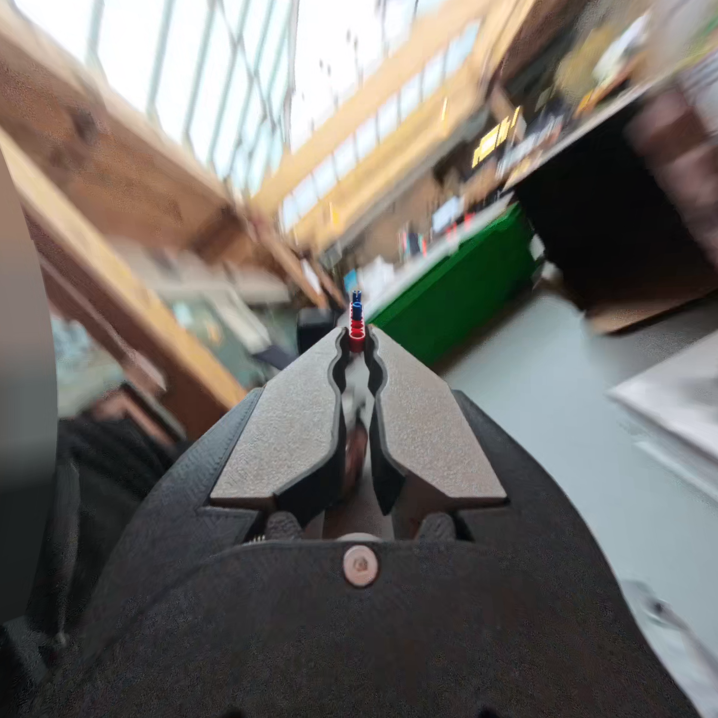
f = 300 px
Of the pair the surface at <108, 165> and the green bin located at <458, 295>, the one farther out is the surface at <108, 165>.
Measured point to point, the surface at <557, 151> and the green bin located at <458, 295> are twenty-four centimetres apart.
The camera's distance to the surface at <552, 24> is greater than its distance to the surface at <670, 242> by four hundred forty-three centimetres.
